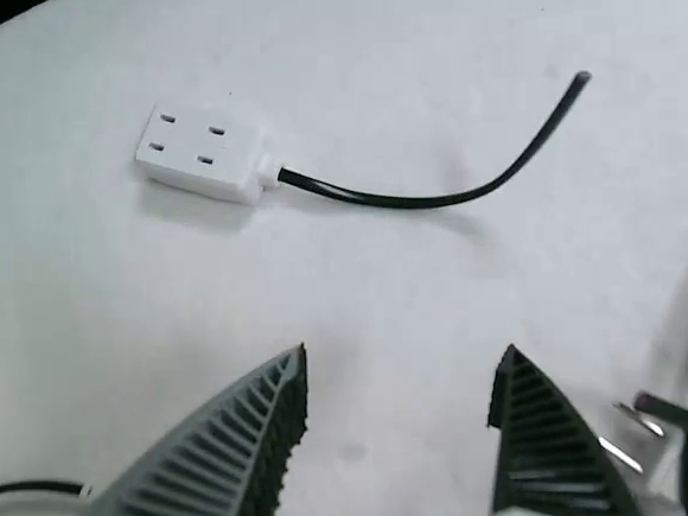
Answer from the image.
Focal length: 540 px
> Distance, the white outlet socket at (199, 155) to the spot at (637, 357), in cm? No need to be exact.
17 centimetres
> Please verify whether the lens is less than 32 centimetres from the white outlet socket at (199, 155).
yes
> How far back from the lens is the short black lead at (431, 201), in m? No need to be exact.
0.19 metres
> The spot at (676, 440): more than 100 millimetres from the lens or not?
yes
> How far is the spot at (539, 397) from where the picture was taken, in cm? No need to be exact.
11 centimetres
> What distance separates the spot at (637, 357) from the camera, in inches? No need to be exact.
7 inches
